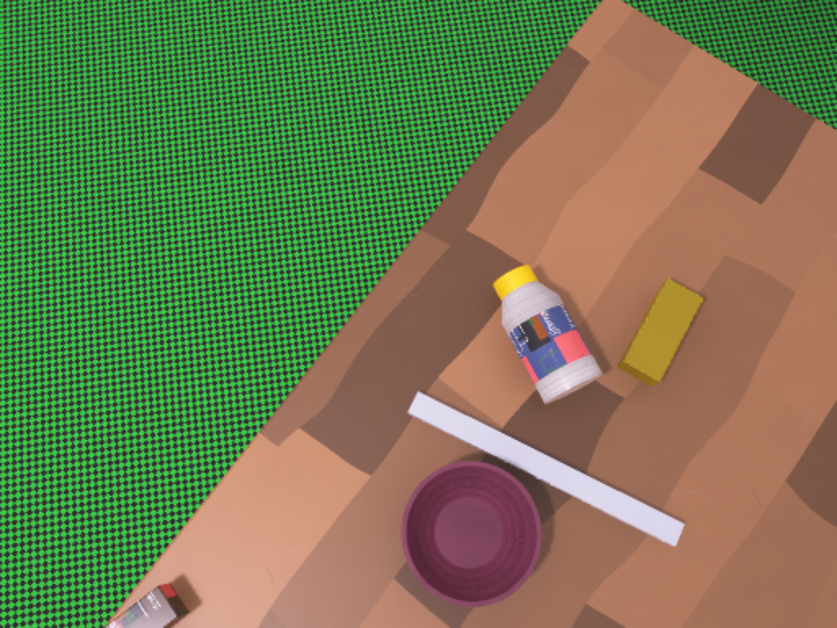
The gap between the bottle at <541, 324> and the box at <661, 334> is 0.02 metres.
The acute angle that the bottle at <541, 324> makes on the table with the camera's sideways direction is 64°.
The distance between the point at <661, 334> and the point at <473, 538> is 0.20 metres.
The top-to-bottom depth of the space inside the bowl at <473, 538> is 0.03 metres.
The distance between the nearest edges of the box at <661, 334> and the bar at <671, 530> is 0.08 metres.
